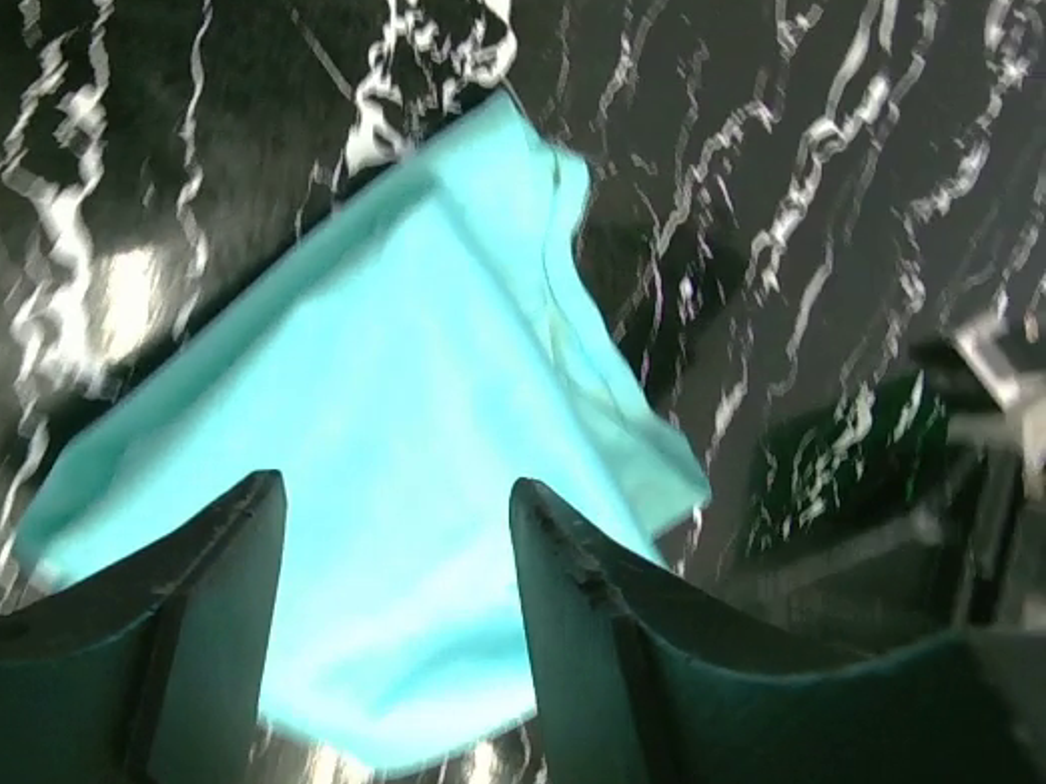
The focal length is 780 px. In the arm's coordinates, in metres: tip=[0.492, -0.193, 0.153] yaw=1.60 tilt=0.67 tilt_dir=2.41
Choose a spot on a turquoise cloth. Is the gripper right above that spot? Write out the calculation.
Turquoise cloth: pixel (419, 359)
Going straight down, the gripper lands at: (216, 323)
Gap right in the image ≈ 0.069 m
Gap up in the image ≈ -0.020 m
Image right, in the arm's axes = (cos(yaw), sin(yaw)) = (cos(1.60), sin(1.60)) = (-0.029, 1.000)
Image up, in the arm's axes = (-sin(yaw), cos(yaw)) = (-1.000, -0.029)
Move = gap right × image right + gap up × image up = 0.069 × (-0.029, 1.000) + (-0.020) × (-1.000, -0.029) = (0.018, 0.070) m
Target = tip + move = (0.492, -0.193) + (0.018, 0.070) = (0.510, -0.123) m
Length of the move = √(0.018² + 0.070²) = 0.072 m
Lined up (within 0.02 m)? 0.072 ≥ 0.02, so no
